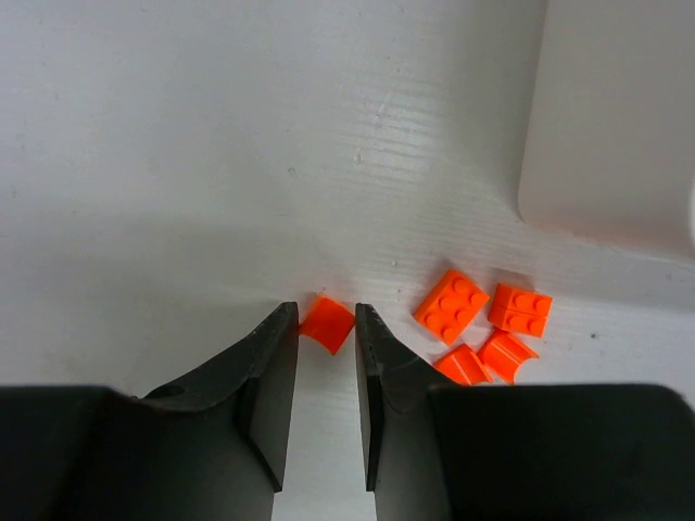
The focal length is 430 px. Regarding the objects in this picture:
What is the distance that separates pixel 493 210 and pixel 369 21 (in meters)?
0.081

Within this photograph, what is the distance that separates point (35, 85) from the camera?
14.3cm

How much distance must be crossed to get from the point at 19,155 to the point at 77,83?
33 millimetres

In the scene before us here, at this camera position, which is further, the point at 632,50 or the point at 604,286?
the point at 604,286

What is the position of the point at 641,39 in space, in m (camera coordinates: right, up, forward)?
(0.061, 0.048, 0.088)

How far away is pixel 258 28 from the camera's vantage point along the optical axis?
5.73 inches

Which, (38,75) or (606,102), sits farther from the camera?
(38,75)

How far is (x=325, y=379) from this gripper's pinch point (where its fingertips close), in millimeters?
30

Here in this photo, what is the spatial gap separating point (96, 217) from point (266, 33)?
0.088 meters

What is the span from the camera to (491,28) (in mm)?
150

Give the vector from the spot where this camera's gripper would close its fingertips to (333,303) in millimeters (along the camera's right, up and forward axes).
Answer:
(0, 3, 3)

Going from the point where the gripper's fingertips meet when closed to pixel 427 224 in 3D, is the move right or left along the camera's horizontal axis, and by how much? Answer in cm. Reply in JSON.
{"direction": "right", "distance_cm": 3.5}

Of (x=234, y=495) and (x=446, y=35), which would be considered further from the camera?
(x=446, y=35)

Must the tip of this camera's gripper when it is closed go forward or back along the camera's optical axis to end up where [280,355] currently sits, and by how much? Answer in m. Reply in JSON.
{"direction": "back", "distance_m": 0.041}

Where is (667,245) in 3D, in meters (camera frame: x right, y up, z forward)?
(0.058, 0.004, 0.076)

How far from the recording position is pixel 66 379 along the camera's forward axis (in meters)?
0.156

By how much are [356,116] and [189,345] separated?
0.104 meters

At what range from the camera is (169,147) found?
0.148 m

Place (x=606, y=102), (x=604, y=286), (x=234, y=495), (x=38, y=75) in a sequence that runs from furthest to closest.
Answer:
(x=604, y=286) → (x=38, y=75) → (x=606, y=102) → (x=234, y=495)

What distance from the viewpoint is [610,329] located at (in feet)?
0.552

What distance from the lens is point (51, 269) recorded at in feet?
0.495

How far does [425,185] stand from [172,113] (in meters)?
0.093

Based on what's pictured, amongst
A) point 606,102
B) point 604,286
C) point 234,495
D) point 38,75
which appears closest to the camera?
point 234,495

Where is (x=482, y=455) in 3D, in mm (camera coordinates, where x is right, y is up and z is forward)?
(10, -14, 31)

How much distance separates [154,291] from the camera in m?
0.154

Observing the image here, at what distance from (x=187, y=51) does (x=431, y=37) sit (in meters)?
0.085

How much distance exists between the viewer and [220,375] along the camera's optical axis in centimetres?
8.5
